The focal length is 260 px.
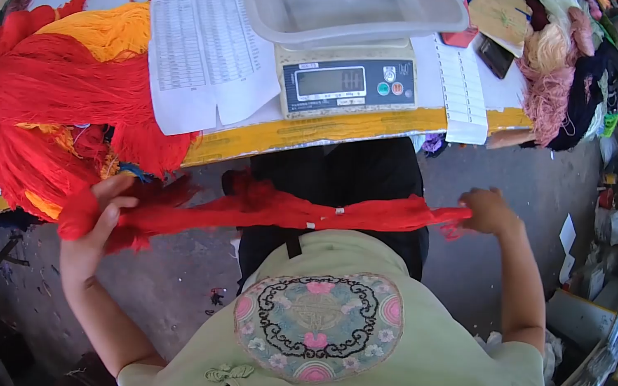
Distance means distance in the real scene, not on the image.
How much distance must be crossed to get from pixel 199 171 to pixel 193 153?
0.659 metres

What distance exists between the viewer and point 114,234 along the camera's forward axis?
38.2cm

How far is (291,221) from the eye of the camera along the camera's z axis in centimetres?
45.5

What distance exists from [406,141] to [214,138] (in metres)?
0.401

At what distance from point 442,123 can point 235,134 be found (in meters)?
0.332

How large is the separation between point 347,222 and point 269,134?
221 mm

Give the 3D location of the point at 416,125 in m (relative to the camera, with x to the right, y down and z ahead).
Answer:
(0.171, -0.105, 0.370)

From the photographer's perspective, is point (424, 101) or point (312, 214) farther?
point (312, 214)

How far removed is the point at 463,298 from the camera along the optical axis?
1.041 meters

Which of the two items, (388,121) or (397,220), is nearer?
(388,121)

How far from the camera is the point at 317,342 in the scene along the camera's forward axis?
7.26 inches

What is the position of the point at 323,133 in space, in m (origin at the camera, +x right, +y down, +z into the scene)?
(0.021, -0.086, 0.362)

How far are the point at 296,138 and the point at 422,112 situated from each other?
20.9 cm

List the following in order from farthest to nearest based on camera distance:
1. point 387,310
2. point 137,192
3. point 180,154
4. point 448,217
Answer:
point 448,217 → point 137,192 → point 180,154 → point 387,310

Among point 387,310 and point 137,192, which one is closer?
point 387,310

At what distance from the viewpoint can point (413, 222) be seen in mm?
480

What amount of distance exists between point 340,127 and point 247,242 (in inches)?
10.98

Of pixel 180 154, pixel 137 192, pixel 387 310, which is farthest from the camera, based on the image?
pixel 137 192

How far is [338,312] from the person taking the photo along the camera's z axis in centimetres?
19.8

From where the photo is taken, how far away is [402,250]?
0.458 metres

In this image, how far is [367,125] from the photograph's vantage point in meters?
0.366

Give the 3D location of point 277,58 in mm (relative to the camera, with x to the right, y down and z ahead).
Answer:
(-40, -176, 302)

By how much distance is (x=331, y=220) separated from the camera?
0.473 m
